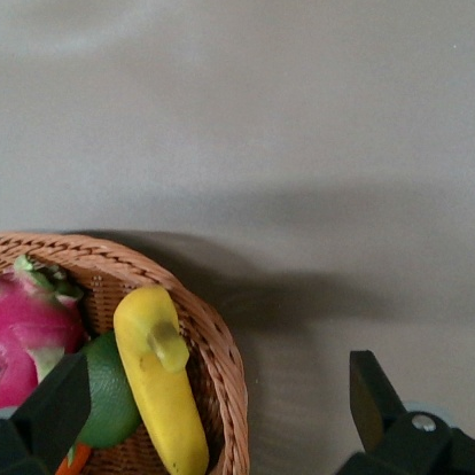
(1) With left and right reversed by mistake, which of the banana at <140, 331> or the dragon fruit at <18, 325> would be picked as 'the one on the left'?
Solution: The banana
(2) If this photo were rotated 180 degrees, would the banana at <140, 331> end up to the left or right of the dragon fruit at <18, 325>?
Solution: Left
